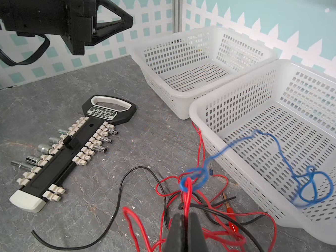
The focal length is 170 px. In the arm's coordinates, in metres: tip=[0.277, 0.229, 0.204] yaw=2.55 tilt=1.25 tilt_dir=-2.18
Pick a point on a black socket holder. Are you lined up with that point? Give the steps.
Black socket holder: pixel (65, 153)
Where the gripper would land if lowered vertically: (183, 226)
Error right in the image ≈ -0.227 m
Error up in the image ≈ 0.175 m
Image right, in the arm's axes = (cos(yaw), sin(yaw)) = (cos(2.55), sin(2.55)) = (-0.830, 0.558)
Image up, in the arm's axes = (-sin(yaw), cos(yaw)) = (-0.558, -0.830)
Move = error right * image right + error up * image up = -0.227 * (-0.830, 0.558) + 0.175 * (-0.558, -0.830) = (0.091, -0.272) m
New position = tip + move = (0.277, 0.229) + (0.091, -0.272) = (0.368, -0.043) m
Length of the move = sqrt(0.091^2 + (-0.272)^2) = 0.287 m
Lined up (within 0.02 m)? 0.287 >= 0.02, so no
